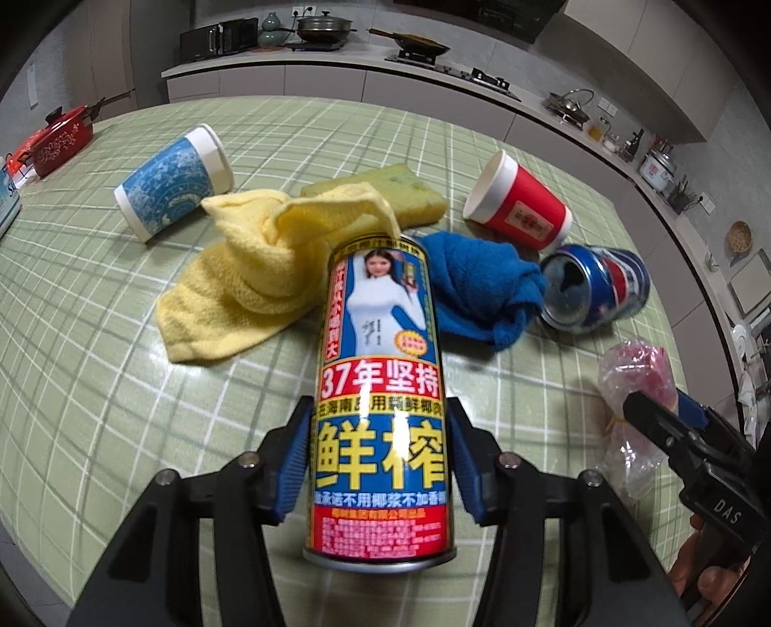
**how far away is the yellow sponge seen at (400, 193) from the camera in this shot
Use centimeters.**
The depth is 20.6 centimeters.

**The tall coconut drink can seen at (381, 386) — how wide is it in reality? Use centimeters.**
Around 4.6 centimeters across.

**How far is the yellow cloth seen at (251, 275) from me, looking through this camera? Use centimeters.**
I'd say 13.5 centimeters.

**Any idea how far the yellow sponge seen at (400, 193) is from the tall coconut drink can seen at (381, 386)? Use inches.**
approx 6.5 inches

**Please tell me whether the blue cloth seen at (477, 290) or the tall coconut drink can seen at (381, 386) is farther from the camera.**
I'd go with the blue cloth.

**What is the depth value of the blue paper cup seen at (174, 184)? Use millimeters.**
Roughly 149 millimeters from the viewpoint.

